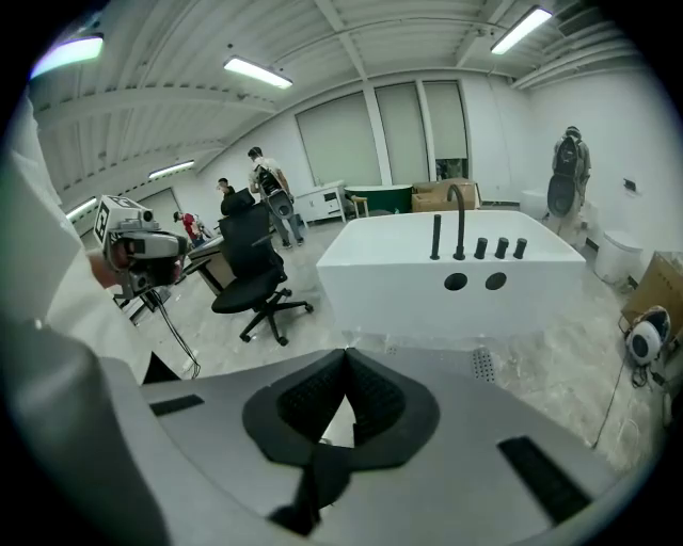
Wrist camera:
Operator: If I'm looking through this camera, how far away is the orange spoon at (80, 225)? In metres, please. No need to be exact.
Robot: I don't see the orange spoon anywhere in the frame.
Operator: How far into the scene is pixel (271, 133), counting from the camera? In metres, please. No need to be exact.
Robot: 2.8 m
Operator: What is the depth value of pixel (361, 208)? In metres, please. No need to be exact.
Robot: 2.0 m
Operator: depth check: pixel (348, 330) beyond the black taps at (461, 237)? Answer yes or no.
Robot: yes
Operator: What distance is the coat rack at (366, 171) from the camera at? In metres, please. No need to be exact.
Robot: I can't find the coat rack in this picture.
